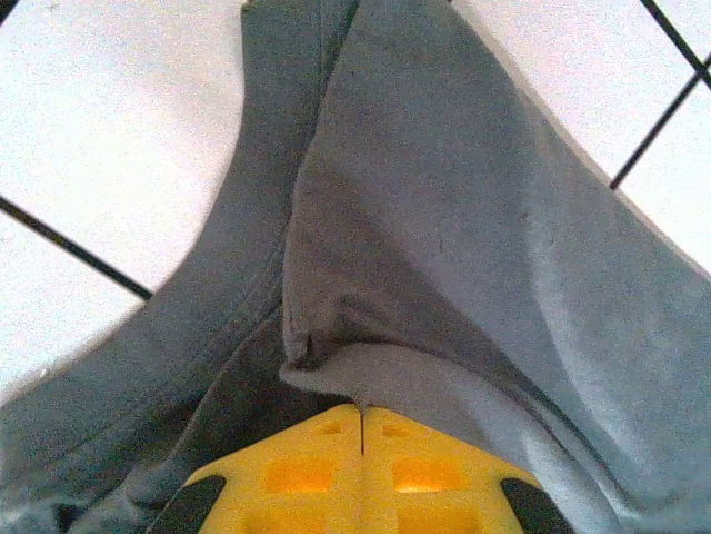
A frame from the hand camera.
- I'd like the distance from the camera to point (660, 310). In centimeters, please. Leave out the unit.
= 19.3
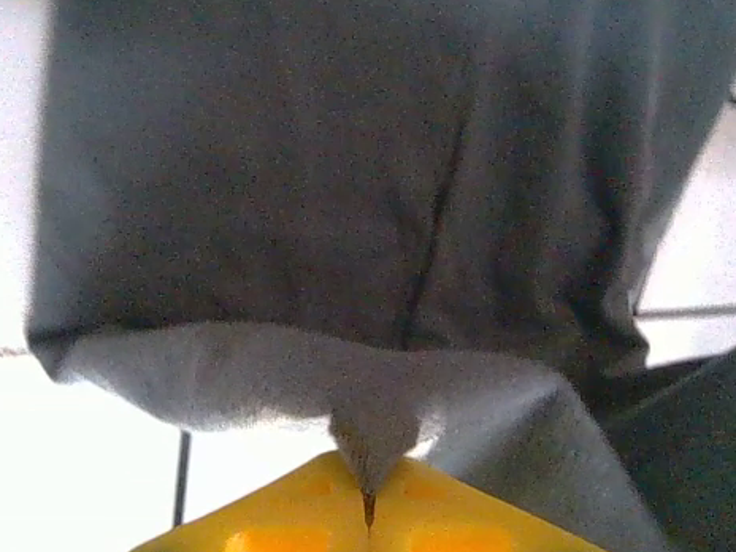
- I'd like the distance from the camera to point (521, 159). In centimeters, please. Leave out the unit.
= 22.3
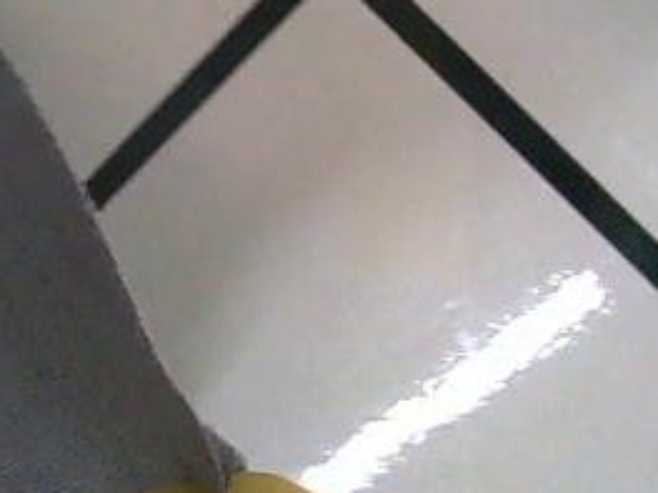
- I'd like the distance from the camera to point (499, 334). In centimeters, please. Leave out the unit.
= 12.4
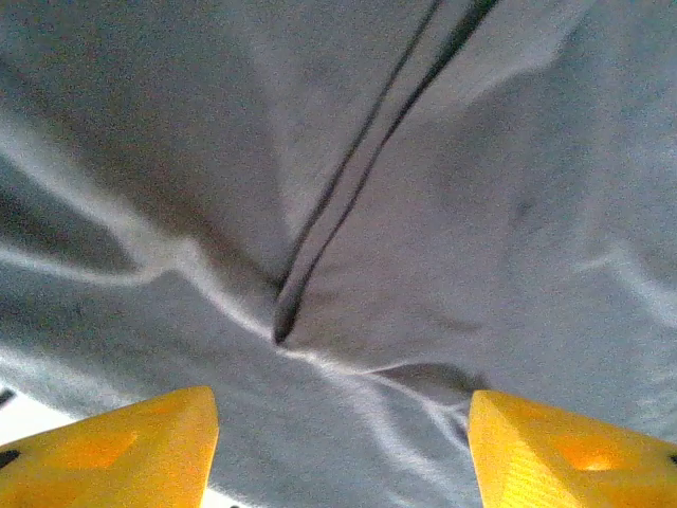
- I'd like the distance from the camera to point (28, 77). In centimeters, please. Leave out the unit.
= 9.4
